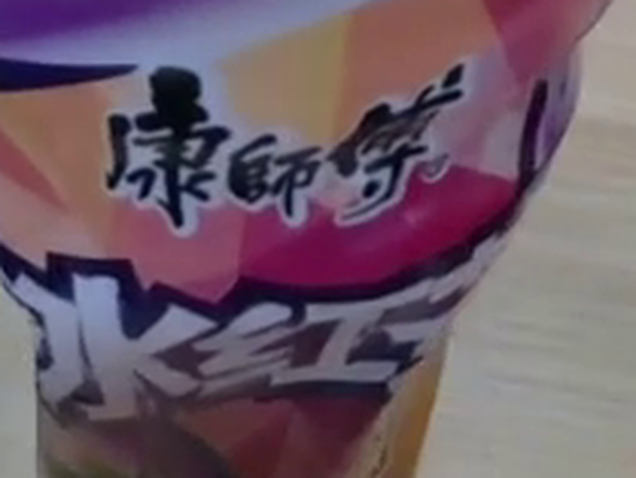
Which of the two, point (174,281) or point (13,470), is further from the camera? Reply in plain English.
Between point (174,281) and point (13,470), the one lying at greater depth is point (13,470).
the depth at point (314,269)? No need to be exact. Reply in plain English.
Along the camera's viewing axis, point (314,269) is 7 centimeters out.
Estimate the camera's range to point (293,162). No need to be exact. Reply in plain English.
The range from the camera to point (293,162) is 6 centimeters.
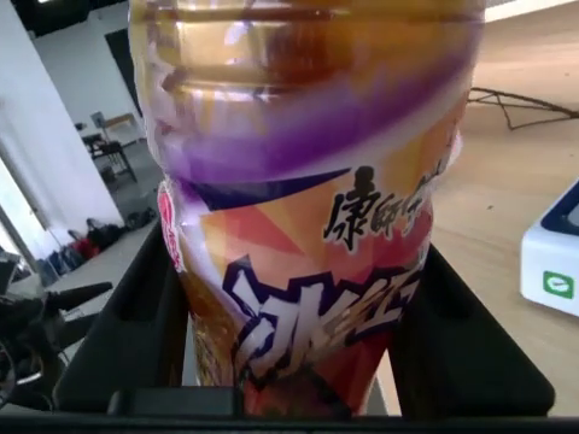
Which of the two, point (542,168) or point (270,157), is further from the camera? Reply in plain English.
Between point (542,168) and point (270,157), the one lying at greater depth is point (542,168).
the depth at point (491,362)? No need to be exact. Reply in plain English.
Along the camera's viewing axis, point (491,362) is 7 centimeters out.
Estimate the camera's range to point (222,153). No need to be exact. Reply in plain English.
The range from the camera to point (222,153) is 6 centimeters.
